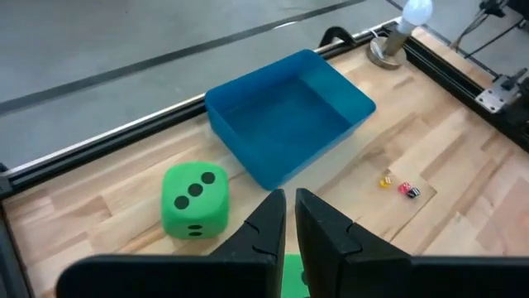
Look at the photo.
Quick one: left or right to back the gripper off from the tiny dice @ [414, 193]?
left
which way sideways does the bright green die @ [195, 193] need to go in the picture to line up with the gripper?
right
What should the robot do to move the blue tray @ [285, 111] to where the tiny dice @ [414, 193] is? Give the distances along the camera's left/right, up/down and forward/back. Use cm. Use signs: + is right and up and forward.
[22.0, -15.0, -5.6]
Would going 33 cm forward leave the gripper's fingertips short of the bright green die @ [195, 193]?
no
